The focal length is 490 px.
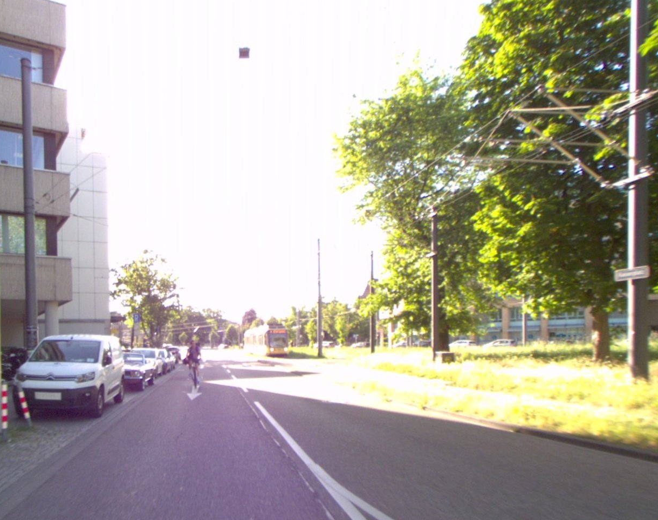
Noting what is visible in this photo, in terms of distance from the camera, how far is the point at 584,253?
18785mm

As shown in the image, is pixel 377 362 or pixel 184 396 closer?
pixel 184 396

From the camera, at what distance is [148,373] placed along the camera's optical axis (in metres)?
16.3

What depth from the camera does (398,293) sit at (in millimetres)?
28596

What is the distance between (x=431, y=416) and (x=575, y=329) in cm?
8093

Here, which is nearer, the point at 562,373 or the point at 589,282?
the point at 562,373

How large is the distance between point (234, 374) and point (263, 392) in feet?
29.2

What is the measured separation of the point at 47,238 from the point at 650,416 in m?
21.8

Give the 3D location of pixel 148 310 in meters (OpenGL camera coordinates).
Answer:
(-23.37, -6.28, -59.85)

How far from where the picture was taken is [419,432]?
916 cm

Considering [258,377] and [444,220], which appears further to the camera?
[444,220]

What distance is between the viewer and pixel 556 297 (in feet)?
60.8

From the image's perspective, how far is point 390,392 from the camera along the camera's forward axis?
13843 millimetres

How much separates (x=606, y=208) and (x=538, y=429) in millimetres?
12986

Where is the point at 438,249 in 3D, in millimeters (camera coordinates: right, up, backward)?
(4420, 264, -23485)

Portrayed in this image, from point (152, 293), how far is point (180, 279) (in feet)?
13.3

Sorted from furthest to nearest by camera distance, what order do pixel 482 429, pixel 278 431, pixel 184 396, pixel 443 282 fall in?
1. pixel 443 282
2. pixel 184 396
3. pixel 482 429
4. pixel 278 431

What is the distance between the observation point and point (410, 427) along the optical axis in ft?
31.4

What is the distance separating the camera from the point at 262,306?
3127 inches

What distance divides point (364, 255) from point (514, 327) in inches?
2389

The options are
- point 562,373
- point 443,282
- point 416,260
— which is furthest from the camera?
point 416,260

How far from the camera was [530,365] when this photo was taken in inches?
790

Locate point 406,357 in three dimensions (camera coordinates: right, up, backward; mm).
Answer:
(3985, -5458, -28066)
